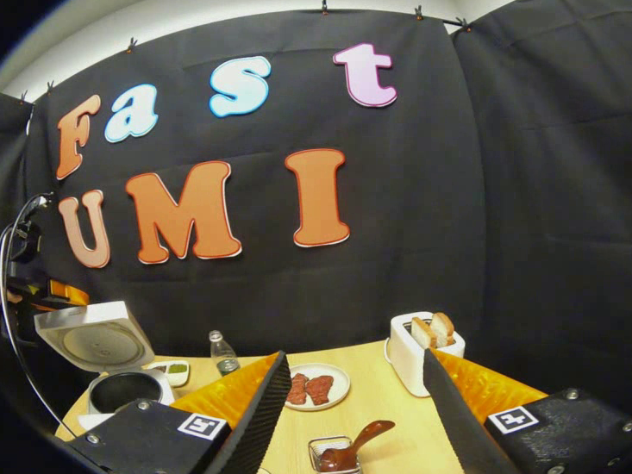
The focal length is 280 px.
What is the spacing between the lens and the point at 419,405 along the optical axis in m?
0.47

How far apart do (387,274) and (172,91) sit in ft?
3.14

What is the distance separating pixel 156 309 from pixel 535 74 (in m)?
1.48

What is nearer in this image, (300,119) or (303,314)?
(300,119)

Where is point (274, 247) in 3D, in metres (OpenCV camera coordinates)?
(-0.120, 0.035, 0.789)

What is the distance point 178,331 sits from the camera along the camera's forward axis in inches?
32.41

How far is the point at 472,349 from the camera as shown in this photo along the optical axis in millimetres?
864

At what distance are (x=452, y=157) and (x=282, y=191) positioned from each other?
1.782ft

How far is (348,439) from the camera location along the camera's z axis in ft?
1.34

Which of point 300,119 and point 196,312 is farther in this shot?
point 196,312

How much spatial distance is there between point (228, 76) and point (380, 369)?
1.05m

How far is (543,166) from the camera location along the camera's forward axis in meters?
0.55

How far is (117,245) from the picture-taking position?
753 mm

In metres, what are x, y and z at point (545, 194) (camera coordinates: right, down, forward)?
(0.623, -0.134, 0.556)

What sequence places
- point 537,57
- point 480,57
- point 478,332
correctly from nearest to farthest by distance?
1. point 537,57
2. point 480,57
3. point 478,332

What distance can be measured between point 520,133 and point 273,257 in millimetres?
858

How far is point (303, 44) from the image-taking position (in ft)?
2.21

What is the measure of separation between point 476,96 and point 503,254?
0.64 m

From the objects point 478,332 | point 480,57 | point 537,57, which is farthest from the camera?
point 478,332

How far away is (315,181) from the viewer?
0.76m

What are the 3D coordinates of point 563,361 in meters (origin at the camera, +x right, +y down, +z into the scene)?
(0.683, 0.417, 0.463)

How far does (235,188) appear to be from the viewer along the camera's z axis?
74.6cm
